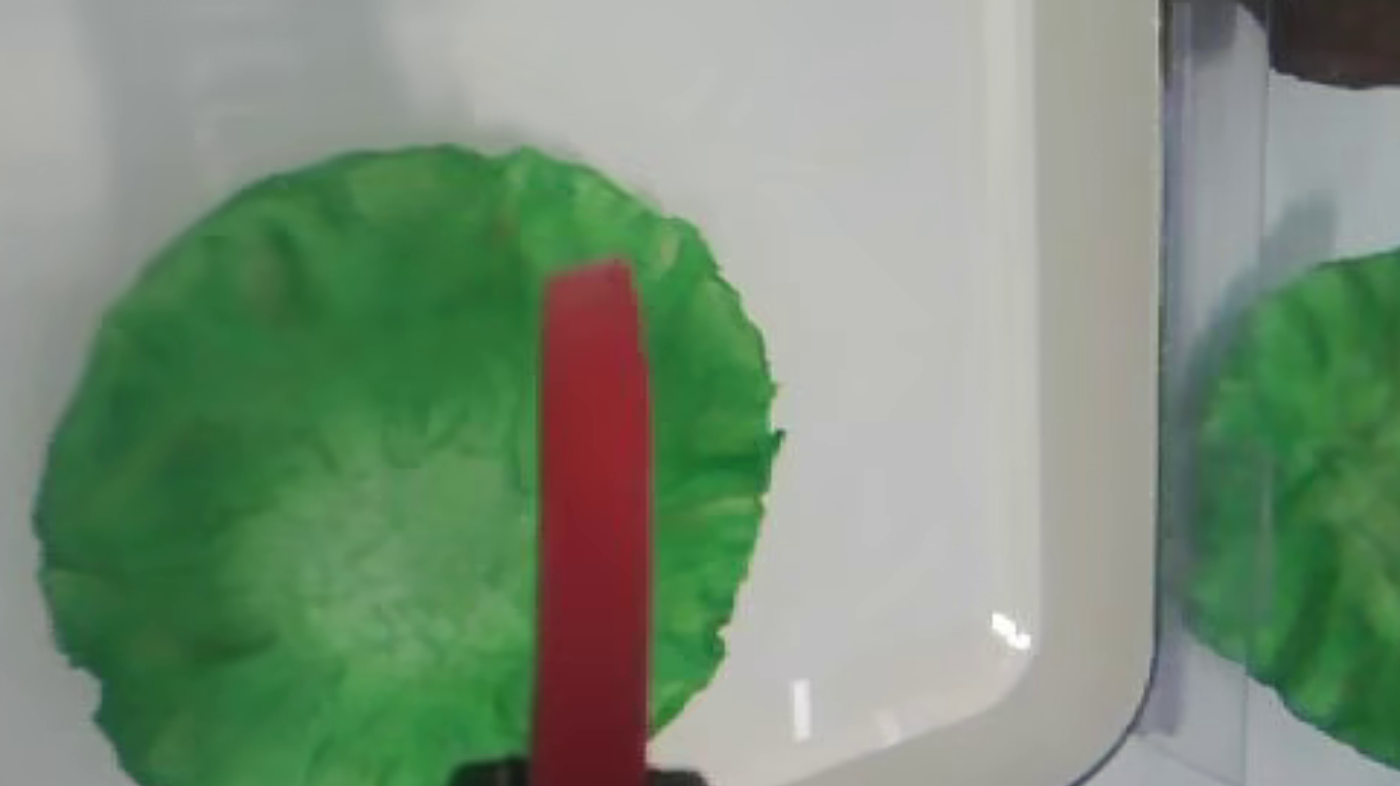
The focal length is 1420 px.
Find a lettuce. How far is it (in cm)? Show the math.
Position in the image: (339, 534)
Edges: (60, 643), (750, 317)
Size in pixels = √((750 − 60)² + (643 − 317)²) = 763 px
Real size ≈ 12.1 cm
Distance from the camera = focal length × real size ÷ size in pixels = 1420 × 12.1 ÷ 763 = 22.5 cm
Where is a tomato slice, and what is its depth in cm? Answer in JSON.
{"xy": [592, 563], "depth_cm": 9.9}
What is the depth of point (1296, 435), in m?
0.306
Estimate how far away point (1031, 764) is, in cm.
30.6
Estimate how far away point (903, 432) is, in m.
0.288
